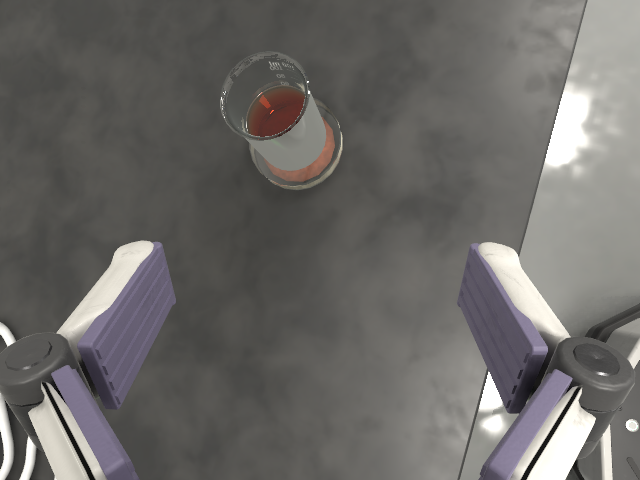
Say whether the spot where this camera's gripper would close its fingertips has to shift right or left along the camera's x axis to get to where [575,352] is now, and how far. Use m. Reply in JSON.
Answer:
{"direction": "right", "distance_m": 0.057}

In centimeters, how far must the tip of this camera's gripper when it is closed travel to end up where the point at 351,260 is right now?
17.6

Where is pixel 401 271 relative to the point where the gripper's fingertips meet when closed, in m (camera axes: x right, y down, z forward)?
(0.062, 0.013, 0.167)

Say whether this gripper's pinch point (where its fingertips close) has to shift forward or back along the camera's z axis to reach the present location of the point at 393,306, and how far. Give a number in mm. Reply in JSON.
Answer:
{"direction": "forward", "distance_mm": 165}

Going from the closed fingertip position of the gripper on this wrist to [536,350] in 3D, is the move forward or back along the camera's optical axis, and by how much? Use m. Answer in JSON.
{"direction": "back", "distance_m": 0.044}

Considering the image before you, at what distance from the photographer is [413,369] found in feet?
0.961

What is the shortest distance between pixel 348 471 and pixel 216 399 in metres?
0.111

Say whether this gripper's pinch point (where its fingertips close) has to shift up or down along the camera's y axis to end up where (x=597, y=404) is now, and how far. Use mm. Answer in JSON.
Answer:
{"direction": "down", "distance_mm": 23}

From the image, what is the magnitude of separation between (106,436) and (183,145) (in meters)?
0.308

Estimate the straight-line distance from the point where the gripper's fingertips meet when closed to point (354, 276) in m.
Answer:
0.176

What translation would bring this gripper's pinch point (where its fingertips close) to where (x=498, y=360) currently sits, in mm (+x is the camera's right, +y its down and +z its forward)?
(48, 21, -28)

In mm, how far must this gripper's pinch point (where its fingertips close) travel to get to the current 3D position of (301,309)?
182

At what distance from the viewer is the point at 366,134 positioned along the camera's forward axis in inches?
12.62

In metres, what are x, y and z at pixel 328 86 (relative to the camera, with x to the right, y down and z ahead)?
(0.007, -0.124, 0.331)

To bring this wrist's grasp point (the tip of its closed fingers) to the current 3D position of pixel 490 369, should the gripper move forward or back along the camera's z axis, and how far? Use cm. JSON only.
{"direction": "back", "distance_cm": 2.3}

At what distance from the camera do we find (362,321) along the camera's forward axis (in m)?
0.303

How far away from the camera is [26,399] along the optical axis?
0.283ft

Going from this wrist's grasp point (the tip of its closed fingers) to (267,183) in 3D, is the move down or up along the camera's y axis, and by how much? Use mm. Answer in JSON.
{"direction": "up", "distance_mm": 56}

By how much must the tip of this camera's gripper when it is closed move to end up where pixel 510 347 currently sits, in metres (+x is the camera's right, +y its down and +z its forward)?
(0.049, 0.016, -0.034)

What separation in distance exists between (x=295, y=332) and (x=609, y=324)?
2.830 feet
